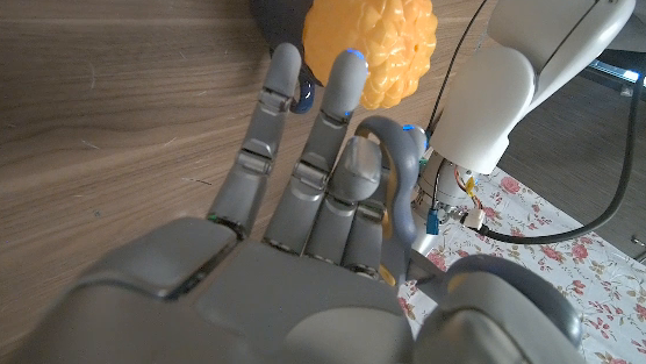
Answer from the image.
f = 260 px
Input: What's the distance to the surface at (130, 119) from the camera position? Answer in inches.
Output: Depth: 10.3 inches.
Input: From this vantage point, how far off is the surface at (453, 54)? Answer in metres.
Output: Depth: 0.573 metres.
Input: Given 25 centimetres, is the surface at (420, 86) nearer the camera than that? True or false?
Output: false
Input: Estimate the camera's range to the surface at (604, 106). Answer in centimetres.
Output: The surface at (604, 106) sits about 139.5 centimetres away.
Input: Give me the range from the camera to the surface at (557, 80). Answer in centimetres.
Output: About 20.0 centimetres from the camera.
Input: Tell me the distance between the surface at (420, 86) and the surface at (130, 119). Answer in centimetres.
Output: It comes to 51.3 centimetres.
